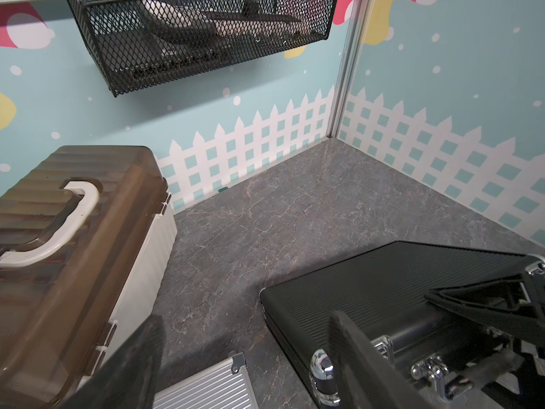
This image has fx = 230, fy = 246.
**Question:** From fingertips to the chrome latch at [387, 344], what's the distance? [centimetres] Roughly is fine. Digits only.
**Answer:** 19

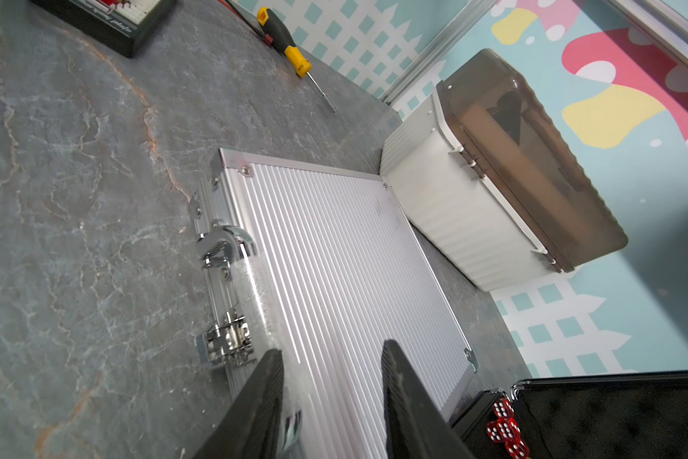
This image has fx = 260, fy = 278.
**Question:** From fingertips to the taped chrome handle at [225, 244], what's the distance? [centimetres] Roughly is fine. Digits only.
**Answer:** 8

